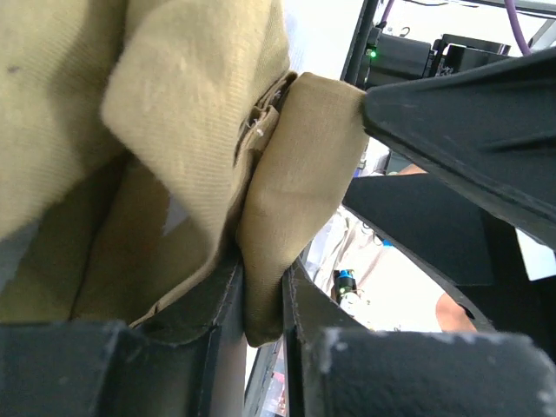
Query: Determine the left-right offset of the olive cloth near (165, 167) from the fingertips. Give it in inches. Count right as positive.
Result: -0.7
